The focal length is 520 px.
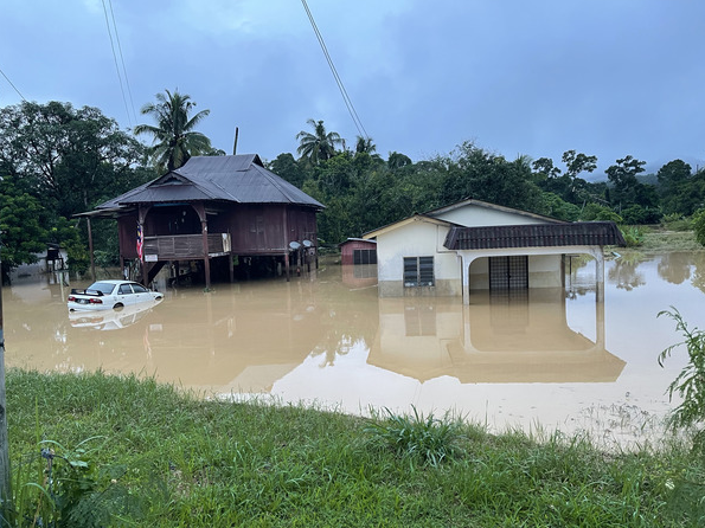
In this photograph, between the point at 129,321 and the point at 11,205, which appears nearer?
the point at 129,321

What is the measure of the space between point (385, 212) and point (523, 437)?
30.4 meters

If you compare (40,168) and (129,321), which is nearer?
(129,321)

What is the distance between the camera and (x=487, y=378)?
375 inches

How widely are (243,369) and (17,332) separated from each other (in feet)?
30.8

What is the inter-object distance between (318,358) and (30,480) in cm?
827

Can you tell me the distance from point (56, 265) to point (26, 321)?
75.2 feet

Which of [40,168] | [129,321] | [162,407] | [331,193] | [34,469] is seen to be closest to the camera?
[34,469]

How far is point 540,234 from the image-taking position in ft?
57.8

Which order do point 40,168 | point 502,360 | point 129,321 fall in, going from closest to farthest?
point 502,360
point 129,321
point 40,168

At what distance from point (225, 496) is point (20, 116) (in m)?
35.2

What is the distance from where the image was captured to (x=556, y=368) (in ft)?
32.8

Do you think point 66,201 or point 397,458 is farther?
point 66,201

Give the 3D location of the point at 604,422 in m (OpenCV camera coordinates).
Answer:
(3.39, 2.12, 7.01)

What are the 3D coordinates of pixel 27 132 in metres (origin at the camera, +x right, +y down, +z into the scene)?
(-19.14, -7.79, 30.76)

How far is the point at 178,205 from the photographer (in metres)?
25.1

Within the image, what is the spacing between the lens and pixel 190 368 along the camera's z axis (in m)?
10.8

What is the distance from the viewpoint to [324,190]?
143 feet

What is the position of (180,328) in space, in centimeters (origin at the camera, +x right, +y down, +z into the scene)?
(-503, 189, 1528)

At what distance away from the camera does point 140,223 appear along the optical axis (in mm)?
22694

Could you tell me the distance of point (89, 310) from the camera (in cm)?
1829

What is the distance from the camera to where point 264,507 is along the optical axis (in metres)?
3.79

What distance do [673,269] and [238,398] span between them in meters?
27.1
